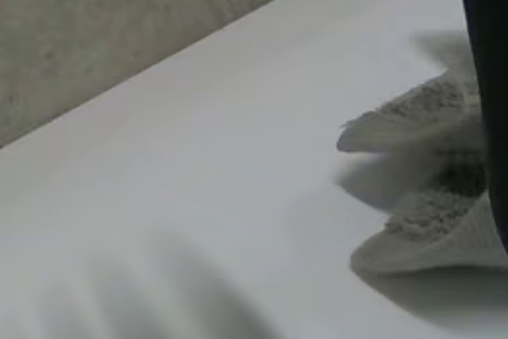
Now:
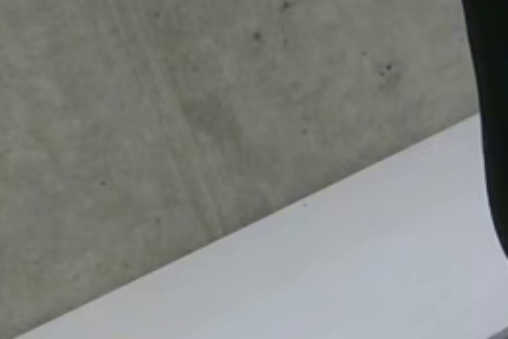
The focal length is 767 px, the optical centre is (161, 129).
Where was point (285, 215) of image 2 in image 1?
out of view
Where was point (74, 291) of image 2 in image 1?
[89, 82]
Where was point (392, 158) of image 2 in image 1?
out of view
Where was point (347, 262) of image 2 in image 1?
[362, 20]
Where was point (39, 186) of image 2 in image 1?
out of view
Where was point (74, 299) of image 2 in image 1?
[90, 90]
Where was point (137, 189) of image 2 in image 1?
out of view
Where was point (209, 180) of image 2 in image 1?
out of view
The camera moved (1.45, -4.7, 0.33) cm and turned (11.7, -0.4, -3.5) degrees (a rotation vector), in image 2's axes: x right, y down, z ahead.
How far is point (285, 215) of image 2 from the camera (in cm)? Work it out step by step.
Match in image 1: out of view, so can't triangulate
Estimated depth ~ 66.8 cm
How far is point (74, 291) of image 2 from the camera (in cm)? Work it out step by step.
Match in image 1: (89, 82)
Lens distortion: small
Corrected for the turn = (89, 82) rotated by (-11.7, 0.4, 3.5) degrees = (92, 235)
Disparity in y = 235 - 291 = -56 px
Pixels from centre = 235 - 129 = 106 px
Depth = (focal length * move down - pixels from centre * move ahead) / disparity = (767 * (-4.7) - 106 * 0.33) / (-56) = (-3604.9 - 34.98) / (-56) = -3639.88 / (-56) = 65.0 cm
